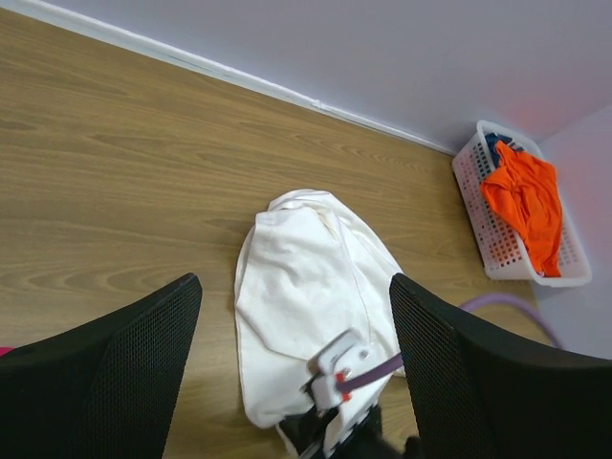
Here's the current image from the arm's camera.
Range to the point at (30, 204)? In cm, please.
36.1 cm
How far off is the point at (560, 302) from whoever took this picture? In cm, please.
82.4 cm
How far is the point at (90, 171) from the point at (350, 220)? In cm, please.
32.9 cm
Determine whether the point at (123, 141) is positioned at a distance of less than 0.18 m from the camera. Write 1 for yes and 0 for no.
0
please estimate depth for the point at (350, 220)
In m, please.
0.537 m
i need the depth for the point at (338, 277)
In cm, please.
47.1 cm
